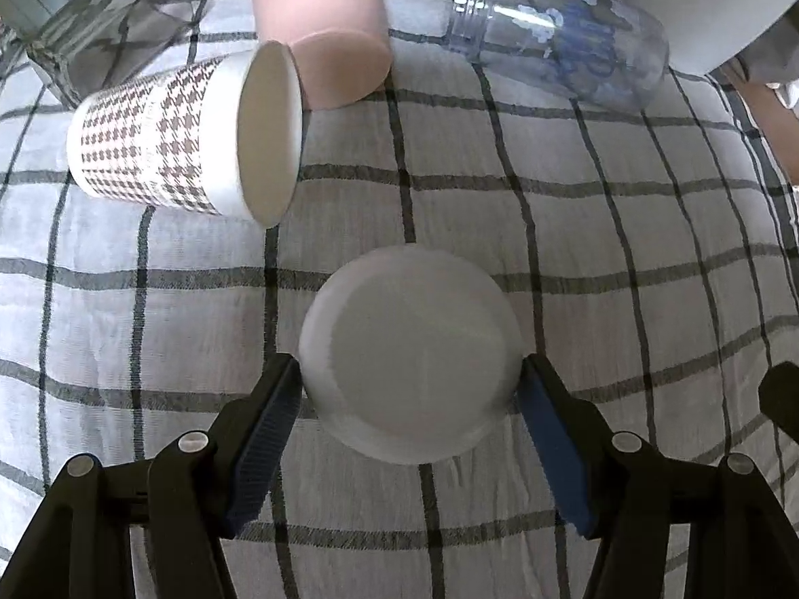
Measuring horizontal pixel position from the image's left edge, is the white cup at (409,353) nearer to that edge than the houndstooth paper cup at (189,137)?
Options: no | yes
no
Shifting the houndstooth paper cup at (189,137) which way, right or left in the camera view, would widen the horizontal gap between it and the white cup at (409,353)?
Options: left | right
left
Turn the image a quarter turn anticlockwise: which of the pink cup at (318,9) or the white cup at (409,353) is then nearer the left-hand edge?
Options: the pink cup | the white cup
the pink cup
